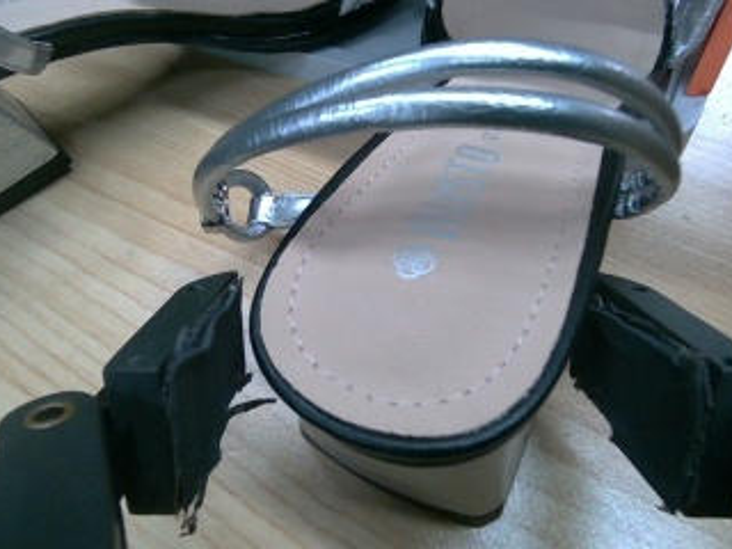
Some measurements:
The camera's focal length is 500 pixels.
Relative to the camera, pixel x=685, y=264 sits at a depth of 13.9 centimetres.
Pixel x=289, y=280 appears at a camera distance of 9.0 centimetres.
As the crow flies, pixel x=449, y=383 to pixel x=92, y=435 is 4.7 centimetres.
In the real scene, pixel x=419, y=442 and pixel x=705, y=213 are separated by 13.0 centimetres, point to point.
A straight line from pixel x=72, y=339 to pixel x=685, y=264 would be 17.6 centimetres long.
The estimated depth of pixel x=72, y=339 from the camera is 14.3 centimetres.
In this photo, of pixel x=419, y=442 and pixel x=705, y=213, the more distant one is pixel x=705, y=213.
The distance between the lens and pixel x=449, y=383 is 7.4 centimetres.
